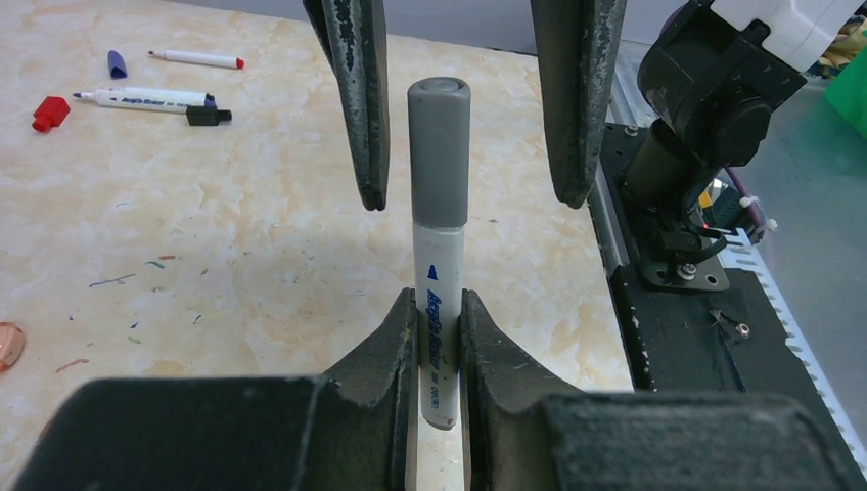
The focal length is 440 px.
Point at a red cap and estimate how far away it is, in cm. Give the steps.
Position in the image: (48, 114)
Edges: (36, 131), (63, 98)
Span in the image = sqrt((63 - 36)^2 + (131 - 98)^2) = 43 px
Actual span: about 3.4 cm
Distance = focal length * actual span / span in the image = 440 * 3.4 / 43 = 34.8 cm
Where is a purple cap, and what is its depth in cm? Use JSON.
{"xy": [116, 64], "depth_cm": 39.2}
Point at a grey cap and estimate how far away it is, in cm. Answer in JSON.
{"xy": [441, 152], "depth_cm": 8.9}
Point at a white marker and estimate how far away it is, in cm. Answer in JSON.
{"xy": [439, 286], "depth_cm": 11.1}
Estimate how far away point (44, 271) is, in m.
0.269
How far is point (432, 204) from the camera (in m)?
0.096
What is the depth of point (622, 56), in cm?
56.0
